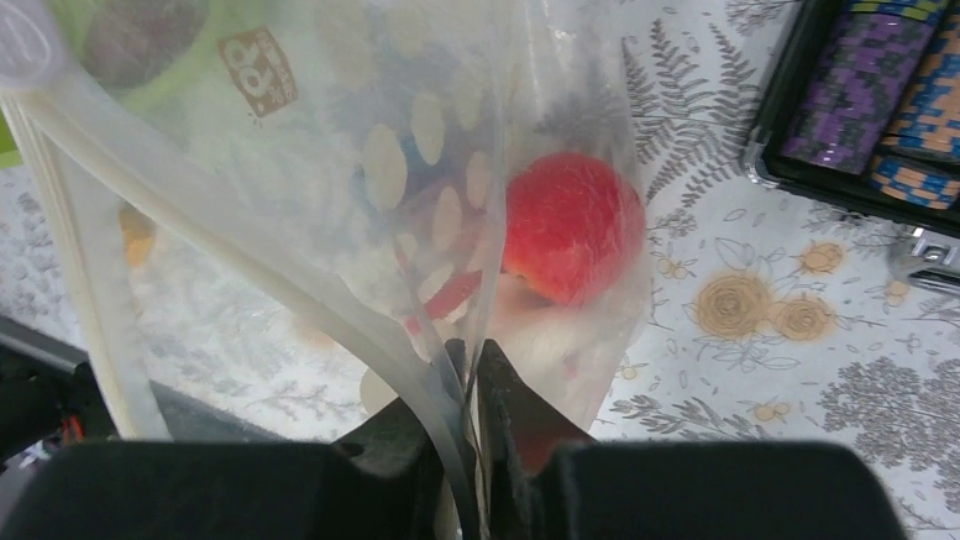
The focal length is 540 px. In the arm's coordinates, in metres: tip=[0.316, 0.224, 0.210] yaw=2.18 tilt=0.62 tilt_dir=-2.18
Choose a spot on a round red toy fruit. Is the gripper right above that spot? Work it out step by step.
Round red toy fruit: pixel (575, 208)
Going straight down, the gripper lands at: (540, 239)
Gap right in the picture ~ 0.016 m
Gap up in the picture ~ 0.014 m
Picture right, in the arm's axes = (cos(yaw), sin(yaw)) = (cos(2.18), sin(2.18)) = (-0.572, 0.820)
Picture up, in the arm's axes = (-sin(yaw), cos(yaw)) = (-0.820, -0.572)
Move = gap right * picture right + gap up * picture up = 0.016 * (-0.572, 0.820) + 0.014 * (-0.820, -0.572) = (-0.021, 0.005) m
Goal = tip + move = (0.316, 0.224) + (-0.021, 0.005) = (0.295, 0.229) m
Distance to move = sqrt((-0.021)**2 + 0.005**2) = 0.022 m
Lined up (within 0.02 m)? 0.022 >= 0.02, so no
